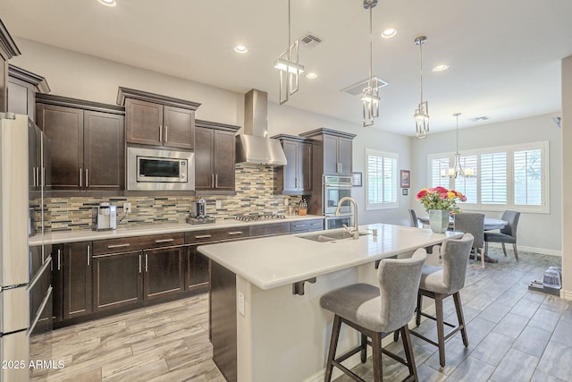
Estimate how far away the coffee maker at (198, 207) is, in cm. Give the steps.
Endpoints: (199, 198), (199, 218)
True size ≈ 28.4 cm
Apparent size = 218 - 198 = 20 px
Focal length ≈ 260 px
Depth = focal length * true size / apparent size = 260 * 28.4 / 20 = 369.2 cm
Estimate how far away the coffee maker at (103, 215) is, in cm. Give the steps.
Endpoints: (104, 203), (104, 230)
True size ≈ 31.3 cm
Apparent size = 230 - 203 = 27 px
Depth = focal length * true size / apparent size = 260 * 31.3 / 27 = 301.4 cm
